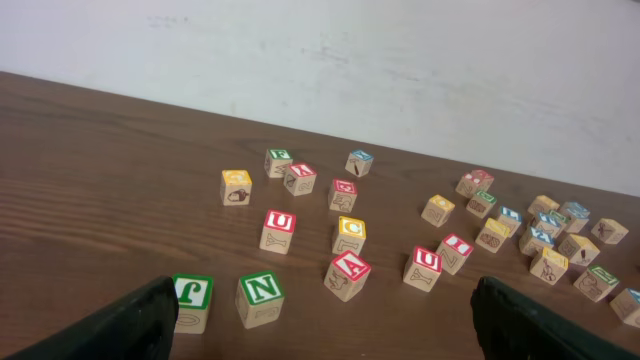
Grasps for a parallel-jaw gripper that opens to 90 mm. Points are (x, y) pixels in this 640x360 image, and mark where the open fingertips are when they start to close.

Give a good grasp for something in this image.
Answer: [[211, 193], [256, 194]]

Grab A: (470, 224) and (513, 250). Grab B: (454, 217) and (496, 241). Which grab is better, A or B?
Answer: A

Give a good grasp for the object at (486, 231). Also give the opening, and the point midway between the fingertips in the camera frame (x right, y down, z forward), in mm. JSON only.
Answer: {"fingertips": [[470, 230], [507, 251]], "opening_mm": 53, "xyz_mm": [227, 82, 443]}

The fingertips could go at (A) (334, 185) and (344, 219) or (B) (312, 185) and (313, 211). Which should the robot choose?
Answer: A

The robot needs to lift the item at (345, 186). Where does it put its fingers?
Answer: [[320, 197], [358, 204]]

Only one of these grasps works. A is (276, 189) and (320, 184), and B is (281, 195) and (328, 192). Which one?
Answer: A

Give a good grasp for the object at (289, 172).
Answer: [[274, 187], [319, 183]]

